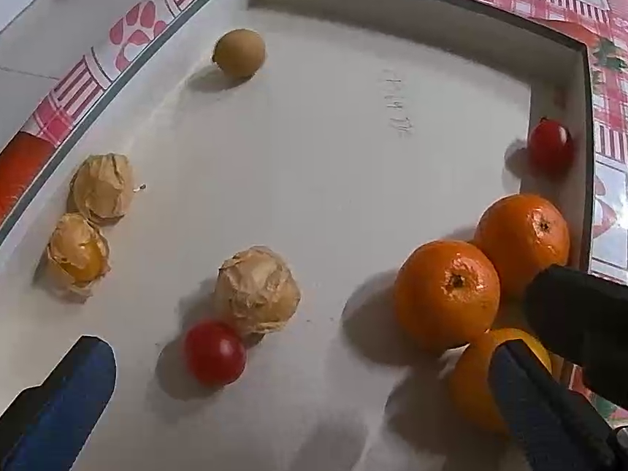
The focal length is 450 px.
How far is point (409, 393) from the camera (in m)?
0.149
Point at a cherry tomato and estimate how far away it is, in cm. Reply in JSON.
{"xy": [548, 144], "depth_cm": 18.6}
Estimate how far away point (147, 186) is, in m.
0.199
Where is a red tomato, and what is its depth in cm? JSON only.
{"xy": [215, 355], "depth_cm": 14.1}
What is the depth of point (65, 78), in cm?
19.1
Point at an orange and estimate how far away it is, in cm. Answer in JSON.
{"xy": [447, 293], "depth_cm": 13.6}
